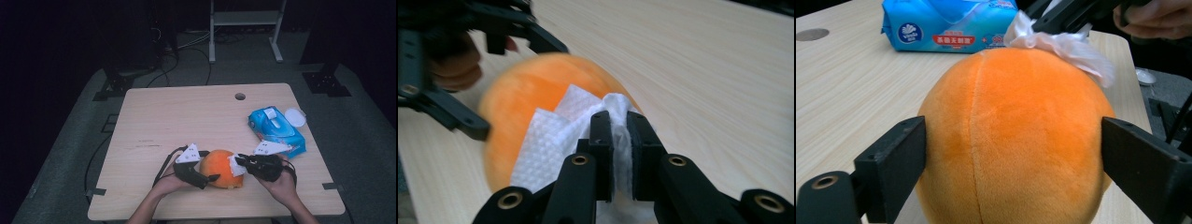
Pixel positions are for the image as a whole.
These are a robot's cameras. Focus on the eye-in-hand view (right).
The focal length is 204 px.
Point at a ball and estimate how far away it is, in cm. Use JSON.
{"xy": [1015, 140], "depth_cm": 7.7}
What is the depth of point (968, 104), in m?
0.083
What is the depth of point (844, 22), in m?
0.379
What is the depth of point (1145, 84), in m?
1.365
